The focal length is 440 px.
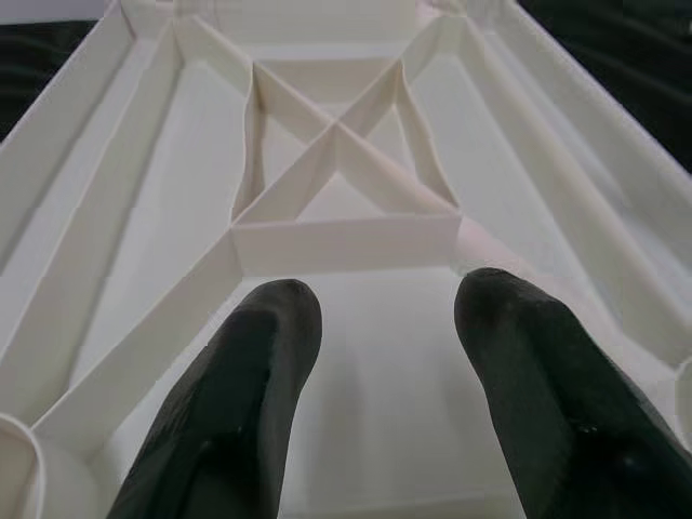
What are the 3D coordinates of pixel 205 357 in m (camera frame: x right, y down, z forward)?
(-0.022, 0.015, 0.068)

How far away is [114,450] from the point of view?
0.485ft

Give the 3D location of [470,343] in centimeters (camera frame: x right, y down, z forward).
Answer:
(2.6, 1.8, 9.6)

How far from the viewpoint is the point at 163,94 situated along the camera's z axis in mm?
283

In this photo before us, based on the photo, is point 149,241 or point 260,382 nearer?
point 260,382

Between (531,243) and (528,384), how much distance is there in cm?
15.0

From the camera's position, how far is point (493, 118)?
0.922 feet

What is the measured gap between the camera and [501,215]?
218 millimetres

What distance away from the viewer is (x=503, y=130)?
26.8 cm

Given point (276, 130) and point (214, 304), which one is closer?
point (214, 304)

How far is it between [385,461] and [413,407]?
0.069 ft

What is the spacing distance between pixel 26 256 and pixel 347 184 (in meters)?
0.159

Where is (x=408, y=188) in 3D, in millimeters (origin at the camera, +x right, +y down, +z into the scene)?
(28, -35, 216)

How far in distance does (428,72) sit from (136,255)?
0.237m

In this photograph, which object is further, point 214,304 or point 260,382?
point 214,304

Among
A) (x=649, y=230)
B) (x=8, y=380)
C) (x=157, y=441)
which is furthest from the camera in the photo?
(x=649, y=230)

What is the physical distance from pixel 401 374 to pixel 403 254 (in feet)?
0.198

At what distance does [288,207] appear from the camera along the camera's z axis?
220 mm

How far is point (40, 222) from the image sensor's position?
214 mm

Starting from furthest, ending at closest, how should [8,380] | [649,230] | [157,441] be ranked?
1. [649,230]
2. [8,380]
3. [157,441]

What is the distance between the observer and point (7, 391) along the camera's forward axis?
0.495ft

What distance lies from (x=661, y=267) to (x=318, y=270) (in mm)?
151

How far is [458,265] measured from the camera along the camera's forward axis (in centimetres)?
19.9
